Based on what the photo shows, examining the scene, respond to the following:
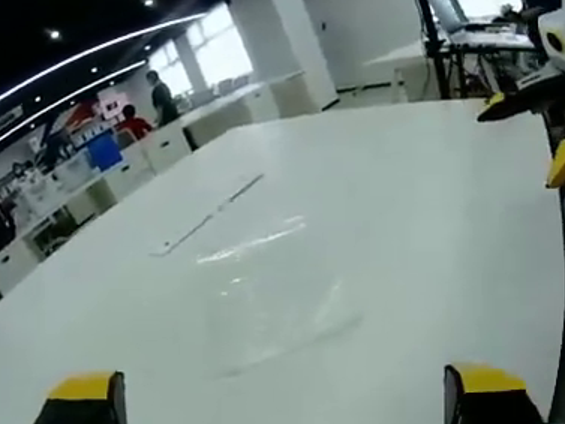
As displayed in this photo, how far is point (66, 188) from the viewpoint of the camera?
193.9cm

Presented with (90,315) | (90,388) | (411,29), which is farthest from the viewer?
(411,29)

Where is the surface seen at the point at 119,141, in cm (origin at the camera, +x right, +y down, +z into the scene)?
(-203.9, -89.9, 352.7)

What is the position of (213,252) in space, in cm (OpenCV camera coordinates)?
(-10.9, 6.3, 48.9)

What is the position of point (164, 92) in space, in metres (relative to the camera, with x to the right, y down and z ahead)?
(-1.552, -1.590, 3.762)

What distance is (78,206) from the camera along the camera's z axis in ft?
11.132

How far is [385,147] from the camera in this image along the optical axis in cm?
60.9

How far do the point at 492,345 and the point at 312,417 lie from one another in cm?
15.7

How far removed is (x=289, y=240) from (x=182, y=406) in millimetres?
264

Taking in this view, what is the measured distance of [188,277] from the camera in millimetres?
451

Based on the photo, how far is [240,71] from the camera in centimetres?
485.9

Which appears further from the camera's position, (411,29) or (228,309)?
(411,29)

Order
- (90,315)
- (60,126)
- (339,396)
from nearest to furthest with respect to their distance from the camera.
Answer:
(339,396) < (90,315) < (60,126)

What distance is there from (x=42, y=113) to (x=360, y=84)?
18.150 ft

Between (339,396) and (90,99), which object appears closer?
(339,396)

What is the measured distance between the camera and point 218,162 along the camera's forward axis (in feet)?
3.166

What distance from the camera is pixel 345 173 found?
56.8 cm

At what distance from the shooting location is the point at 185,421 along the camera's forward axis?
23.6 cm

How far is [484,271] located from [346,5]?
5.109 meters

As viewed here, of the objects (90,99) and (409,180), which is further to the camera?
(90,99)

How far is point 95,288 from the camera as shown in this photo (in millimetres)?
531

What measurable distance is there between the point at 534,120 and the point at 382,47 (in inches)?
173.85

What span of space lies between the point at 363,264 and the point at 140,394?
292mm
